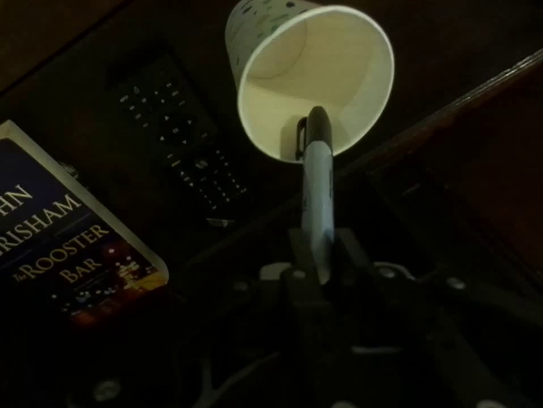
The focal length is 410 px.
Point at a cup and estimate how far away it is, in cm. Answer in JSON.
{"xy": [309, 50], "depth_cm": 28.5}
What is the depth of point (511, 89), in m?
0.385
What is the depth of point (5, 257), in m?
0.347
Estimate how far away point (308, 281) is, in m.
0.115
